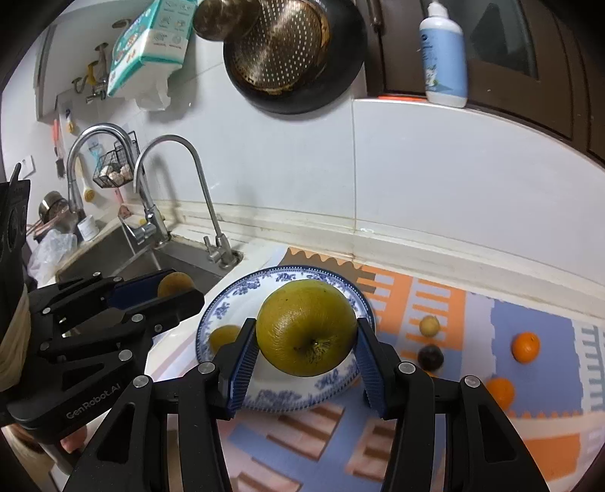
Operator: Grasp planning: width of the large green-yellow fruit @ (305, 323), in cm? Tell me briefly.
Robot: Probably around 4.7 cm.
Operator: Tell me the distance from the viewpoint to the large green-yellow fruit @ (305, 323). Give it in cm. Tell me briefly.
Robot: It's about 9.6 cm away.
Operator: Which object lies further away from the lens, the dark round fruit @ (429, 356) or the small yellow fruit @ (175, 282)? Tell me briefly.
Robot: That would be the dark round fruit.
